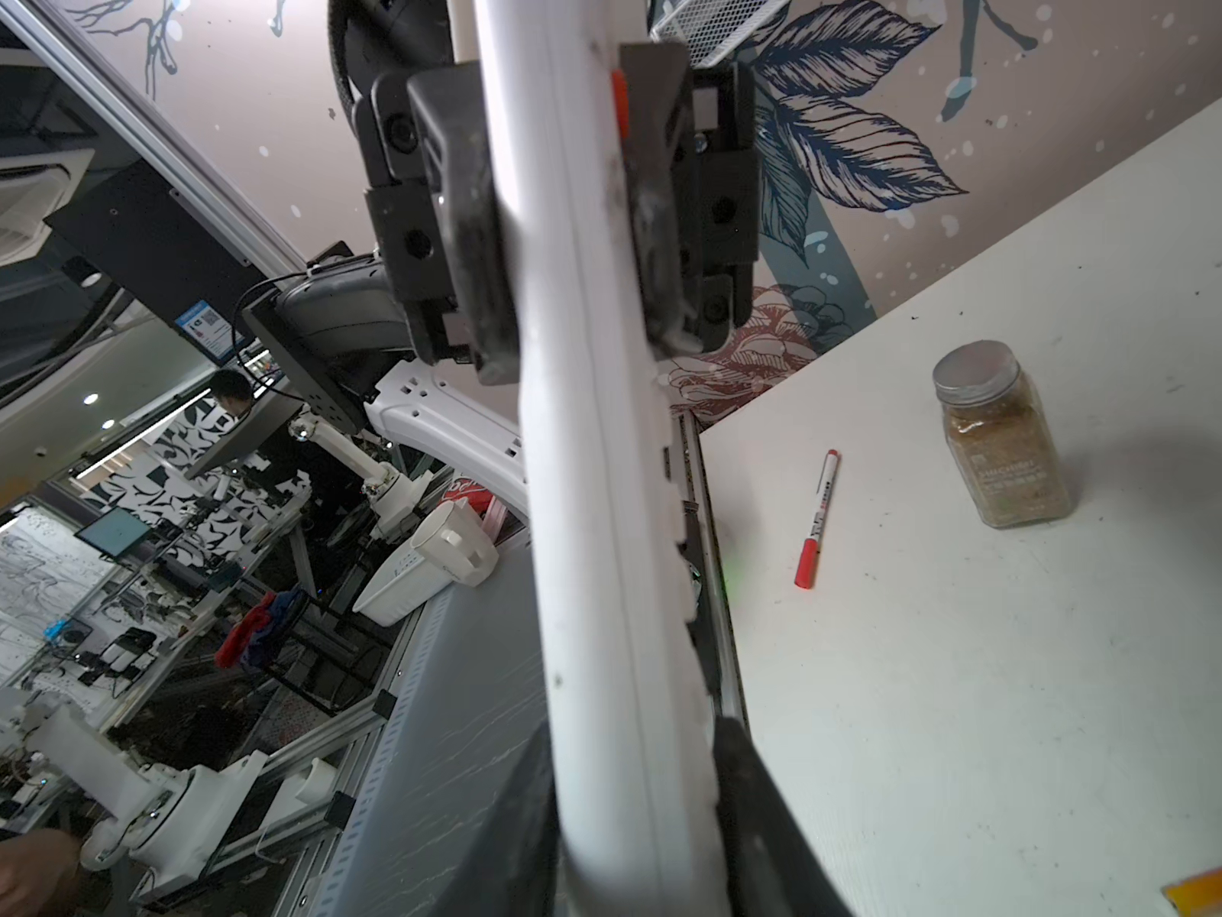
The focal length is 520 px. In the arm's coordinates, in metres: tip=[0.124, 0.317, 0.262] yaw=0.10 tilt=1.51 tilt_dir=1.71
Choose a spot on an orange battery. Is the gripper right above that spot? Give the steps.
Orange battery: at (1218, 883)
Spot straight below the gripper: below the picture
Offset right in the picture ~ 0.104 m
Offset up in the picture ~ 0.032 m
Picture right, in the arm's axes = (cos(yaw), sin(yaw)) = (cos(0.10), sin(0.10)) = (0.995, 0.100)
Picture up, in the arm's axes = (-sin(yaw), cos(yaw)) = (-0.100, 0.995)
Move = offset right * picture right + offset up * picture up = 0.104 * (0.995, 0.100) + 0.032 * (-0.100, 0.995) = (0.100, 0.042) m
Goal = tip + move = (0.124, 0.317) + (0.100, 0.042) = (0.224, 0.359) m
Length of the move = sqrt(0.100**2 + 0.042**2) = 0.108 m
Lined up (within 0.02 m)? 0.108 >= 0.02, so no
